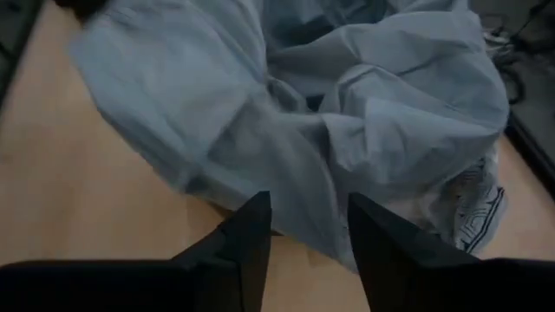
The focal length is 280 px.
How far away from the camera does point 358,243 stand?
9.0 centimetres

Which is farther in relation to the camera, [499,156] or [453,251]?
[499,156]

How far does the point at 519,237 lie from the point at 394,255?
44.5 cm

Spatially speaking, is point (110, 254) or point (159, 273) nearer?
point (159, 273)

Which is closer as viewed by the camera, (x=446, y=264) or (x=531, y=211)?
(x=446, y=264)

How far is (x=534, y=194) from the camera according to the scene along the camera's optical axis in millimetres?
428

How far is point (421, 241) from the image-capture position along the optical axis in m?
0.066

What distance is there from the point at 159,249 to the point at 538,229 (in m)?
0.512

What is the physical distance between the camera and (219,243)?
67mm

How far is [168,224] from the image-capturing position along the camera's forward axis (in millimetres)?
356

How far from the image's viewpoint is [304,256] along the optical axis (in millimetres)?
341

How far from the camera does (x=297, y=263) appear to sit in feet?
1.103

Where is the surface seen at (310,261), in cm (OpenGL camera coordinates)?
(3.9, -12.4, -33.9)

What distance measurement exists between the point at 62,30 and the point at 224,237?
0.684m

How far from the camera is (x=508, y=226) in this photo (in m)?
0.391

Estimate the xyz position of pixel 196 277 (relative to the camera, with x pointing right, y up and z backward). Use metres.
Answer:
(-0.011, -0.017, -0.039)

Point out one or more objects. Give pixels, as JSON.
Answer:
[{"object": "liner", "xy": [348, 113]}]
